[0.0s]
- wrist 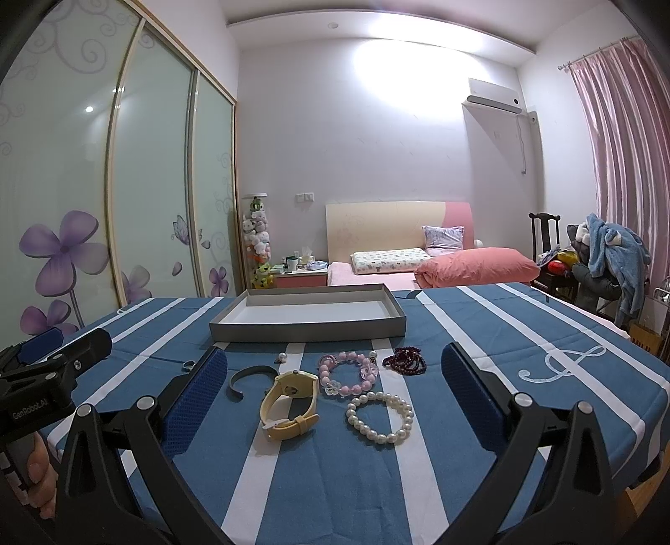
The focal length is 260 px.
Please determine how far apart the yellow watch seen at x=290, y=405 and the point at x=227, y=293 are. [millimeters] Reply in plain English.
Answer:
Straight line: 2098 millimeters.
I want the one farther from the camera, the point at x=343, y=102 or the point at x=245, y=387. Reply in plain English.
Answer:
I think the point at x=343, y=102.
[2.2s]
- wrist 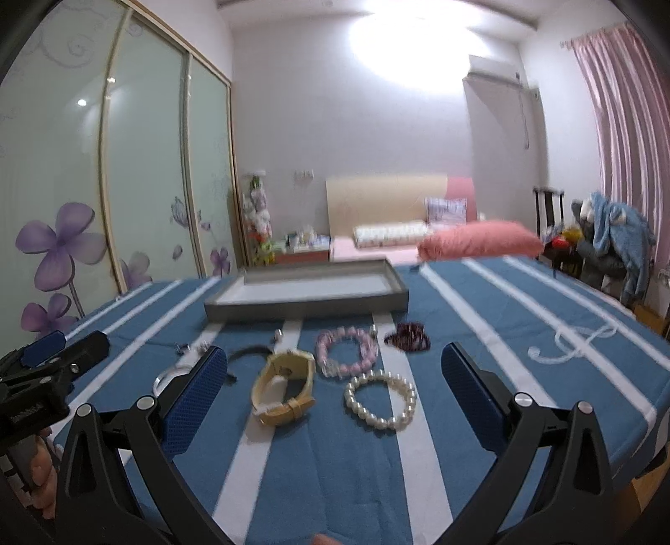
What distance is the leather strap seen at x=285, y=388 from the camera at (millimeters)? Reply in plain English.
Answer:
I'd estimate 238 millimeters.
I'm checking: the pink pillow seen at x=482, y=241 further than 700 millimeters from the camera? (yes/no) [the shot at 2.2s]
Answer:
yes
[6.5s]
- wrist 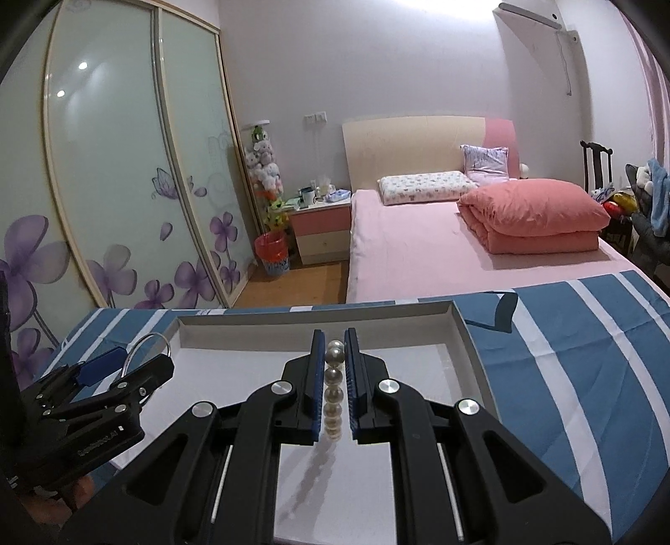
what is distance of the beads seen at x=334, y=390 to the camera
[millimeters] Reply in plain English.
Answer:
The camera is 111 millimeters from the beads seen at x=334, y=390.
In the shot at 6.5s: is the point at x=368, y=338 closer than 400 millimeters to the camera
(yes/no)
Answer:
yes
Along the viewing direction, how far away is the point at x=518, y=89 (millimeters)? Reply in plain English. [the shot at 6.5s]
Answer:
About 1386 millimeters.
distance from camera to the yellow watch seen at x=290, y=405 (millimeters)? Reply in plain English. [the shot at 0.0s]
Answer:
Its depth is about 253 millimeters.
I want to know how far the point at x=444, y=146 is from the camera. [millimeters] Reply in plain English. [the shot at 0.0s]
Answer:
It's roughly 2284 millimeters from the lens.
